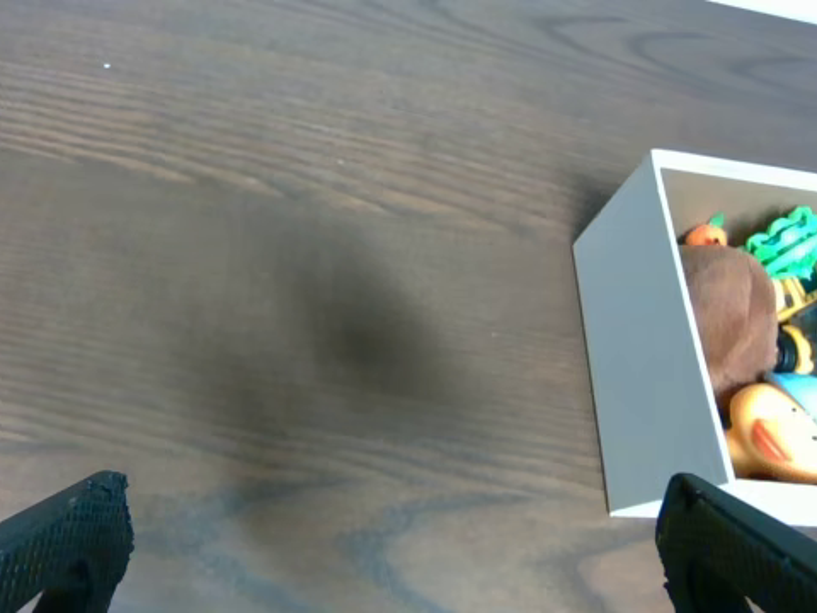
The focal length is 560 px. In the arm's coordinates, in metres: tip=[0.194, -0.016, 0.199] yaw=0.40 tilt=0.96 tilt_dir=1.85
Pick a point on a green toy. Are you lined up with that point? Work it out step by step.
Green toy: at (788, 247)
Spot straight below the gripper: (310, 568)
Gap right in the picture ≈ 0.269 m
Gap up in the picture ≈ 0.175 m
Picture right, in the arm's axes = (cos(yaw), sin(yaw)) = (cos(0.40), sin(0.40)) = (0.921, 0.389)
Picture up, in the arm's axes = (-sin(yaw), cos(yaw)) = (-0.389, 0.921)
Move = gap right × picture right + gap up × picture up = 0.269 × (0.921, 0.389) + 0.175 × (-0.389, 0.921) = (0.180, 0.266) m
Target = tip + move = (0.194, -0.016) + (0.180, 0.266) = (0.374, 0.250) m
Distance to move = √(0.180² + 0.266²) = 0.321 m
Lined up (within 0.02 m)? 0.321 ≥ 0.02, so no
